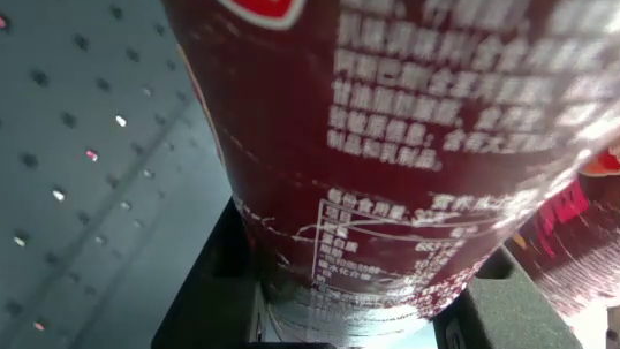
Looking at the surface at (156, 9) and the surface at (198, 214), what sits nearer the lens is the surface at (156, 9).
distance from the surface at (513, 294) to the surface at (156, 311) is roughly 22 centimeters
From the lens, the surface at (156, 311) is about 24 centimeters away.
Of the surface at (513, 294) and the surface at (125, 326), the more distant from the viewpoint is the surface at (125, 326).
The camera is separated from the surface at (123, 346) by 22 centimeters.
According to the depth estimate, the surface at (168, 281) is 25 centimeters from the camera.
